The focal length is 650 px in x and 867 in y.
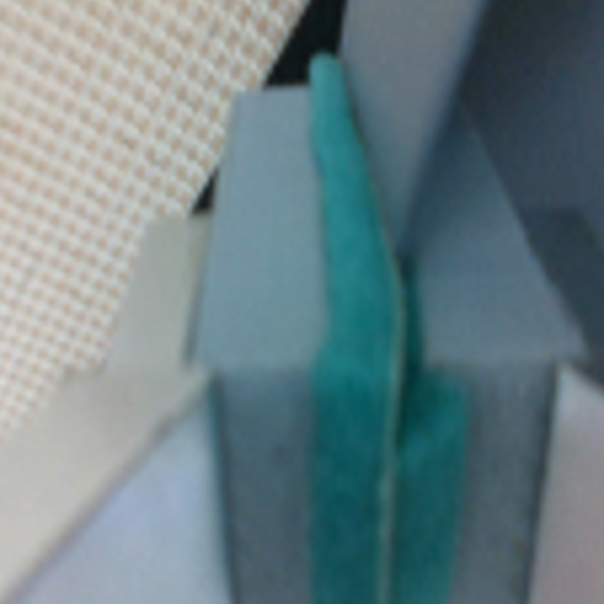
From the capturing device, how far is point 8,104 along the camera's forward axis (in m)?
0.086

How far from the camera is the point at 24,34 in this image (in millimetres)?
84

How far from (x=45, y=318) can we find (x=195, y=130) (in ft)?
0.105

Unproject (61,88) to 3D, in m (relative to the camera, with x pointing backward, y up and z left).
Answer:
(-0.086, 0.021, 0.031)

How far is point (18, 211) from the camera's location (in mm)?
92

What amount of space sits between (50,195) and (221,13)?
31mm

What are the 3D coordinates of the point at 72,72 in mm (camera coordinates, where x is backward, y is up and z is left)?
(-85, 22, 30)

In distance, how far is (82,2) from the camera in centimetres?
8.2

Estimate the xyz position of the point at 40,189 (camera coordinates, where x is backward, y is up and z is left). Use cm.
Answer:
(-9.1, 1.2, 3.6)

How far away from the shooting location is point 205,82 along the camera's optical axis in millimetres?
89

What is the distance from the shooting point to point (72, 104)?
87 millimetres

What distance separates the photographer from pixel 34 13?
0.271 feet

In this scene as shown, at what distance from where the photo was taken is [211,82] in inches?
3.49

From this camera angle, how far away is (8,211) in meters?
0.092
